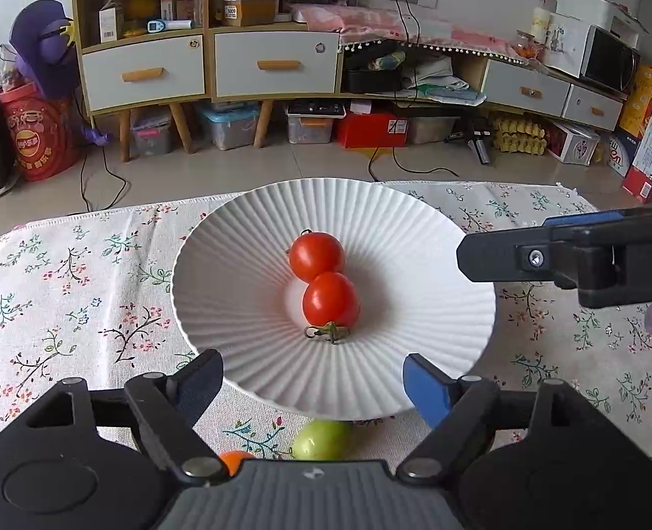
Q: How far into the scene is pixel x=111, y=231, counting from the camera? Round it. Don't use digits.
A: Thirty centimetres.
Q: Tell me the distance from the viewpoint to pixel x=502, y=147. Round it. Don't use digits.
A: One hundred thirty-four centimetres.
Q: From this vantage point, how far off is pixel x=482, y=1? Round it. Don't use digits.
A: One hundred thirteen centimetres.
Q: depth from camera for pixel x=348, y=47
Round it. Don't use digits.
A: Ninety-five centimetres.
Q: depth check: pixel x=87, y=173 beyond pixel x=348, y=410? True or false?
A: True.
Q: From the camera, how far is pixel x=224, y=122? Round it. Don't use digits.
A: One hundred six centimetres.
